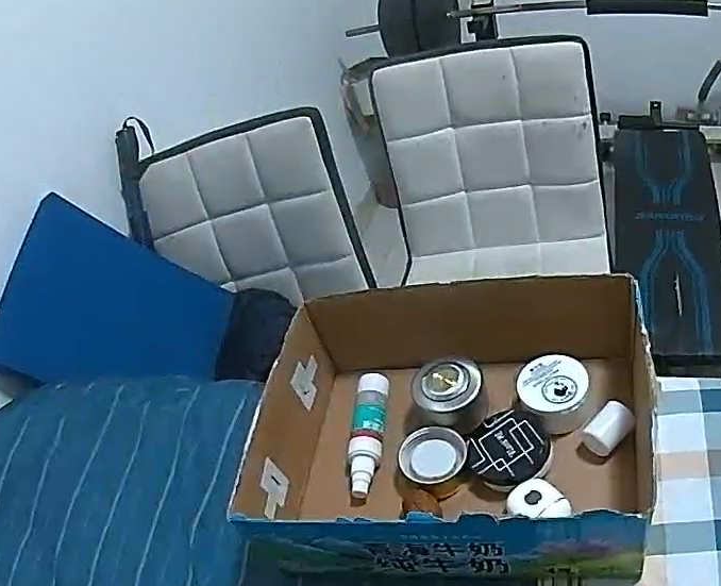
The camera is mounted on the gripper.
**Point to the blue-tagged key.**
Not in this picture

**Give the pixel coordinates of the weight bench.**
(668, 220)

**Is there a white spray bottle in view?**
Yes

**Point to the black round tin, then give the depth in millimetres.**
(513, 448), 551 millimeters

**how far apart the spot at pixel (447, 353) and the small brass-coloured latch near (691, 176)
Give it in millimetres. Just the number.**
Small brass-coloured latch not visible

**What's the depth of the spot at pixel (4, 236) in this frame, in millimetres? Just the number.**
938

**camera to the small white jar near (605, 428) distance pls
Give it in millimetres. Just the number.**
533

